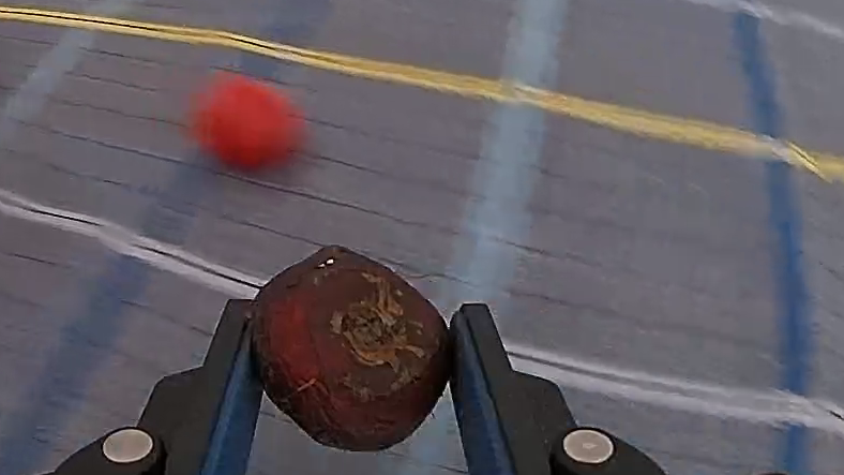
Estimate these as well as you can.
Suppose a leash fixed at the camera lets a toy go as far as the dark brown wrinkled fruit @ x=351, y=351 at most. Could the toy get to the red fruit @ x=244, y=118? Format: JSON
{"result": "no"}
Would you need to subtract from the red fruit @ x=244, y=118's x-coordinate to reach the centre's x? Format: JSON
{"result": "no"}
Would lifting the red fruit @ x=244, y=118 straight up in the picture leave it on the right side of the image? Format: JSON
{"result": "no"}
